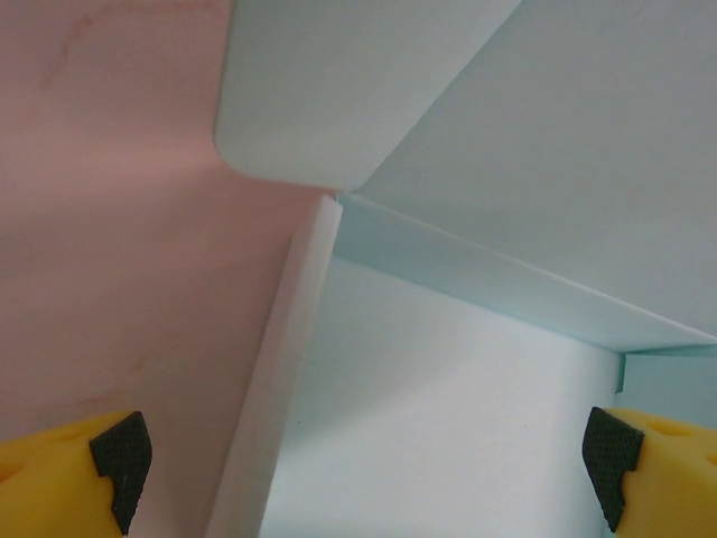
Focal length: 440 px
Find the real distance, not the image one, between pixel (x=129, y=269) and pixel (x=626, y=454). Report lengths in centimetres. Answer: approximately 12.7 centimetres
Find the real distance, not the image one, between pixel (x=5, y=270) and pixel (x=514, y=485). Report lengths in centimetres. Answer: approximately 17.4 centimetres
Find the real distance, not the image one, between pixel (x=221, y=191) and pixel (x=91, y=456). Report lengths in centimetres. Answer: approximately 8.4 centimetres
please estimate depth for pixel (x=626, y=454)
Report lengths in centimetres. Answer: approximately 8.0 centimetres
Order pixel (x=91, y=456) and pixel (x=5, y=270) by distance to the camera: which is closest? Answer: pixel (x=91, y=456)
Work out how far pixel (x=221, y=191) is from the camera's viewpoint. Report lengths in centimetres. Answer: approximately 13.8 centimetres
